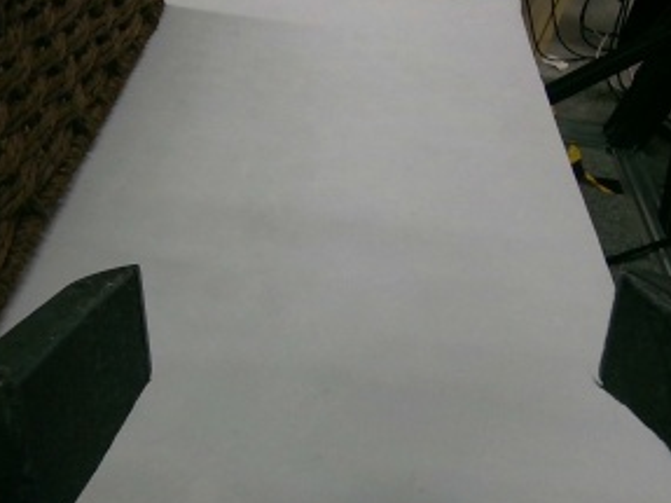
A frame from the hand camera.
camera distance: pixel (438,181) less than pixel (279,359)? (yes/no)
No

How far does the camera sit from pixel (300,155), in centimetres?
About 23 cm

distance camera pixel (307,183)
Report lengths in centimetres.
About 22 cm

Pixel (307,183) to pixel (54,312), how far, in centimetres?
About 15 cm

